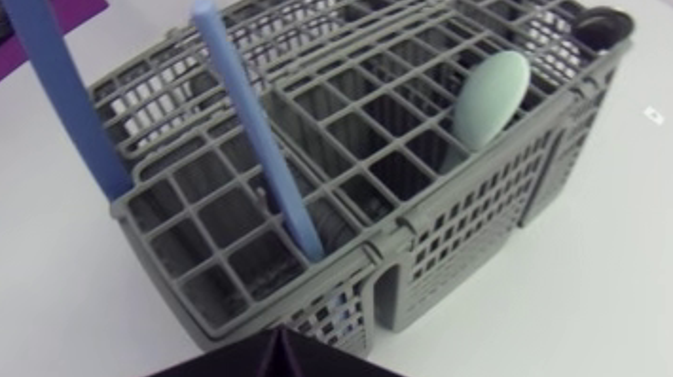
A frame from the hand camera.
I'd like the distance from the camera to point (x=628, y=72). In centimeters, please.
32.3 centimeters

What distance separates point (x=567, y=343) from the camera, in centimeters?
19.9 centimeters

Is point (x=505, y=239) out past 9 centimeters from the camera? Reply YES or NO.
YES

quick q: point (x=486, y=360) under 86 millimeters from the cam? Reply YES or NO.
NO

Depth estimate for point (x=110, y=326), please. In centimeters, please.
23.0 centimeters

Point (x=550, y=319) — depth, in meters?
0.209 meters

